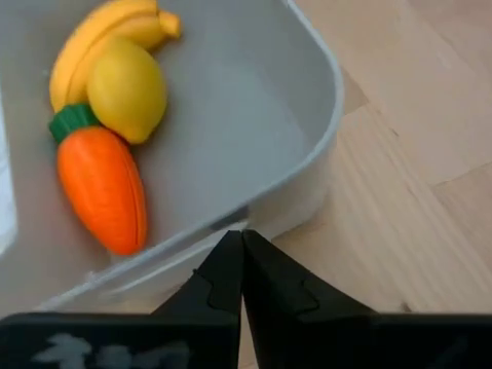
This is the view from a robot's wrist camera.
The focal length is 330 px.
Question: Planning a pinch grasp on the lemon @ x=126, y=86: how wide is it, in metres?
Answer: 0.043 m

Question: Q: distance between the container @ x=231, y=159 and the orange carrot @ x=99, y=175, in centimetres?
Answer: 6.7 cm

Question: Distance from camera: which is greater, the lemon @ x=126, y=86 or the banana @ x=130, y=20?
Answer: the banana

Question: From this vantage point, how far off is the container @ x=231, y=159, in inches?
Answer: 6.8 in

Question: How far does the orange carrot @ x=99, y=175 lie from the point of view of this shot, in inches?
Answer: 6.3 in

